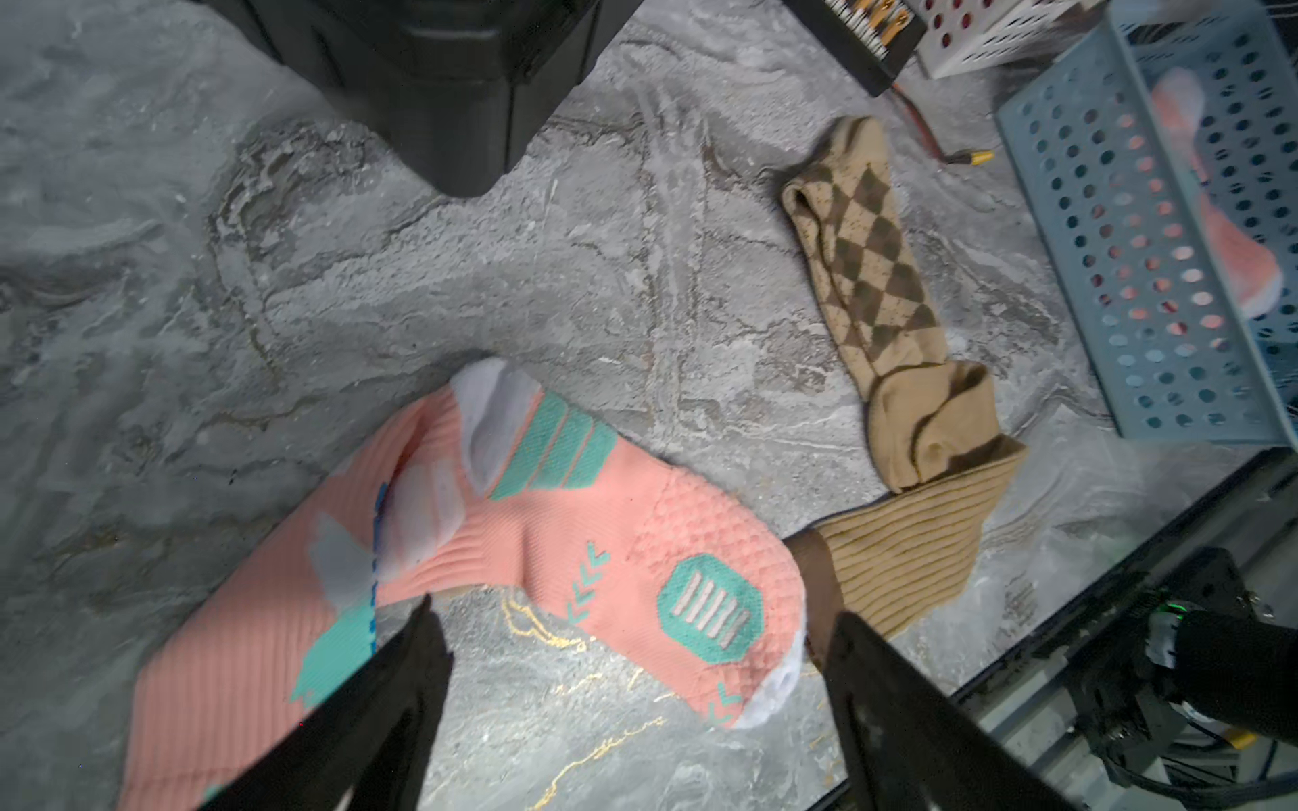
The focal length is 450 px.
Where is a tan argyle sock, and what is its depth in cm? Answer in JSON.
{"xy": [872, 297], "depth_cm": 28.8}
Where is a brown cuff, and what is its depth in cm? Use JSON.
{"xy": [808, 547], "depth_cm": 25.1}
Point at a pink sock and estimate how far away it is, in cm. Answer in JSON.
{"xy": [507, 491], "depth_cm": 20.0}
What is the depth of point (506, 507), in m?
0.20
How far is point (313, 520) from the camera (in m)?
0.18
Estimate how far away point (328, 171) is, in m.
0.22
